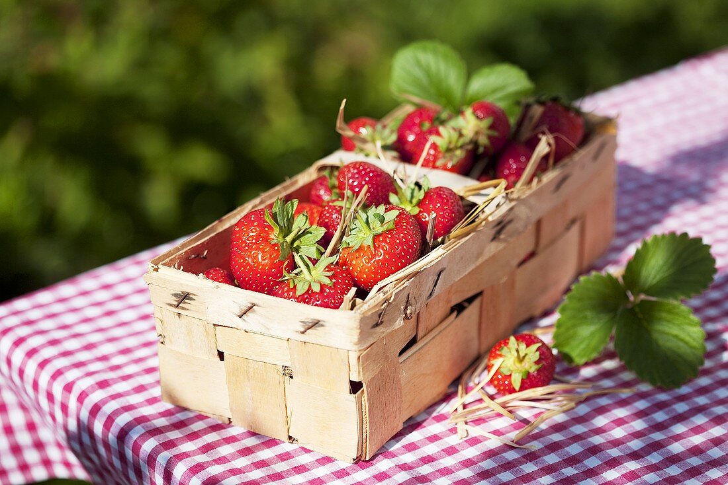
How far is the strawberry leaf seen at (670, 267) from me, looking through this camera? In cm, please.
63.5 cm
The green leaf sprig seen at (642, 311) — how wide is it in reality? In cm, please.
8.0 cm
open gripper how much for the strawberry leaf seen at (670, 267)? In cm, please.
3.0 cm
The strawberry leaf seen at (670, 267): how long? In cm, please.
4.3 cm
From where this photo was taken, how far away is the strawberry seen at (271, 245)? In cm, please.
57.0 cm
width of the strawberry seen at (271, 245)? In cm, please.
3.9 cm
